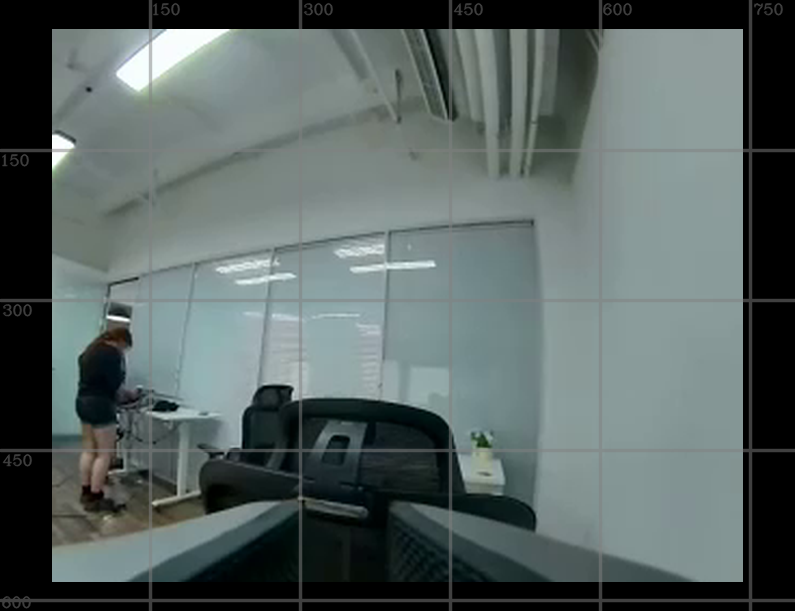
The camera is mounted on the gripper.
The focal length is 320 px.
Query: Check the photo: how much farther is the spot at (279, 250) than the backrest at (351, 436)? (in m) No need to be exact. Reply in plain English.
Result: Subtracting the depth of the backrest at (351, 436) from that of the spot at (279, 250) gives 2.3 m.
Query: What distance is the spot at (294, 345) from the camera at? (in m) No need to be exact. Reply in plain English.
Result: The distance between the camera and the spot at (294, 345) comes out to 2.4 m.
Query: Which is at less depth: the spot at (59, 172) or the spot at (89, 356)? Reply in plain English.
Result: Of the spot at (59, 172) and the spot at (89, 356), the lower depth value goes to the spot at (89, 356).
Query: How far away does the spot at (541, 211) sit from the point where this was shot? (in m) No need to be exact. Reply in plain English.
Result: Seen from the camera, the spot at (541, 211) lies at a depth of 2.2 m.
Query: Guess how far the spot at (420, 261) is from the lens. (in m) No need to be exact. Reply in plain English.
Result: The camera is separated from the spot at (420, 261) by 2.3 m.
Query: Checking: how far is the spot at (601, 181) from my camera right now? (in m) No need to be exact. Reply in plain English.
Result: The estimated depth of the spot at (601, 181) from the camera is 1.6 m.
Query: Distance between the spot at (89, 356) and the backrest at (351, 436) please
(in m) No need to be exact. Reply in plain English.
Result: The distance separating the spot at (89, 356) and the backrest at (351, 436) is roughly 2.7 m.
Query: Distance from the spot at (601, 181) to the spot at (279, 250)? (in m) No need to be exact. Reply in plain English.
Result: Going straight from the spot at (279, 250) to the spot at (601, 181) covers 2.4 m.
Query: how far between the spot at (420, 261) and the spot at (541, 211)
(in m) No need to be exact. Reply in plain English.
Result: distance from the spot at (420, 261) to the spot at (541, 211) is roughly 0.9 m
